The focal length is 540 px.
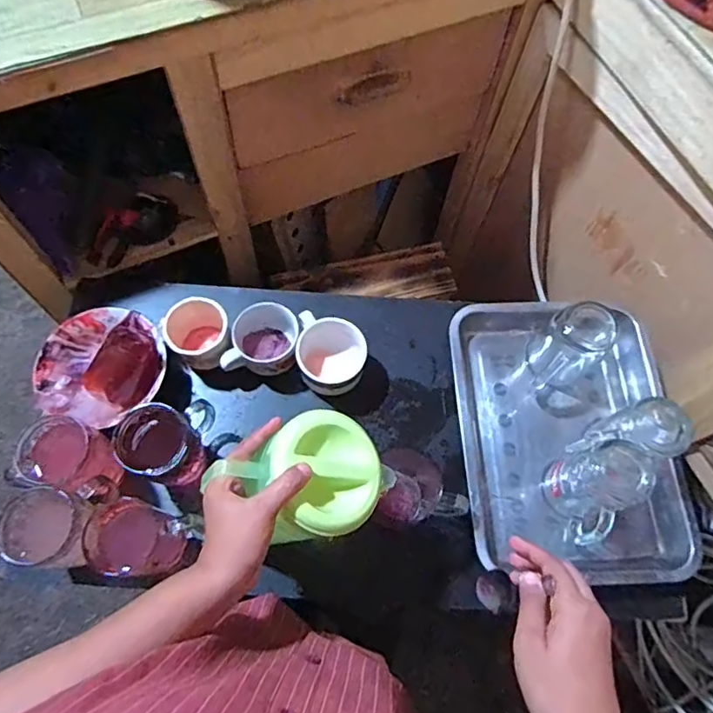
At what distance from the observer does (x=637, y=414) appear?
600 mm

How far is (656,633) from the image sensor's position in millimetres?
1011

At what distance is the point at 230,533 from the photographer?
0.433m

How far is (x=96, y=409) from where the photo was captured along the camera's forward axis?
639 mm

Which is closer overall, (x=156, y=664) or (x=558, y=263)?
(x=156, y=664)

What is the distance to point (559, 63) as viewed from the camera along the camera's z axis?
720 millimetres

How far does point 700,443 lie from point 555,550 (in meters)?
0.272

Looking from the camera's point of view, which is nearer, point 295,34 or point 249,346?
point 295,34

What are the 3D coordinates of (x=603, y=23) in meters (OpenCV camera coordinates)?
(0.291, -0.392, 0.646)

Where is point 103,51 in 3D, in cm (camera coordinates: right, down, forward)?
(-26.4, -31.7, 55.9)

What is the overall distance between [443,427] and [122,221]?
0.557 m

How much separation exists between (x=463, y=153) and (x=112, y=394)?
2.399ft

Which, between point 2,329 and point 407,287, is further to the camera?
point 2,329

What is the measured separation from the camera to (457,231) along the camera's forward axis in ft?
3.772

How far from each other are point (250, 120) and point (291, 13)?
0.601 feet

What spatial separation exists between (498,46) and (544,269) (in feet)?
1.169

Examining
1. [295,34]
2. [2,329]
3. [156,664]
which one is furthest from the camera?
[2,329]

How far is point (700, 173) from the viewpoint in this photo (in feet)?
2.012

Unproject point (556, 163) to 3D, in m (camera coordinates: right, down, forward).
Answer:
(0.305, -0.295, 0.838)

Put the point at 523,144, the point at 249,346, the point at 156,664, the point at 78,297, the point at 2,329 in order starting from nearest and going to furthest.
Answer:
the point at 156,664
the point at 249,346
the point at 78,297
the point at 523,144
the point at 2,329

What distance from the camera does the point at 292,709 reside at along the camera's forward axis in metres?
0.346

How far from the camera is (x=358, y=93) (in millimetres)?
747

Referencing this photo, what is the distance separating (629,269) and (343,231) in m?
0.501
